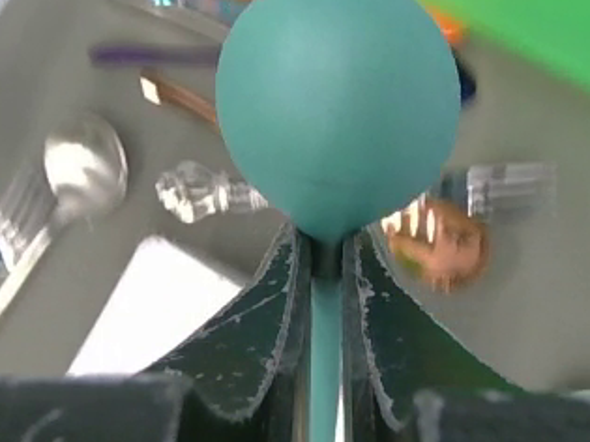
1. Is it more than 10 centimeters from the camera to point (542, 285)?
Yes
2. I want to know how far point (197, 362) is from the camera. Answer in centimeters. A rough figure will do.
Approximately 8 centimeters.
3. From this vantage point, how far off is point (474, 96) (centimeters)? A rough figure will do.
About 37 centimeters.
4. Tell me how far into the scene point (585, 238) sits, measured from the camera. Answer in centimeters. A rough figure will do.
Close to 35 centimeters.
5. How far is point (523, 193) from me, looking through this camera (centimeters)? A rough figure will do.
Estimated at 36 centimeters.
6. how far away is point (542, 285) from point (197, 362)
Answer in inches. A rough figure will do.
It's about 12 inches.
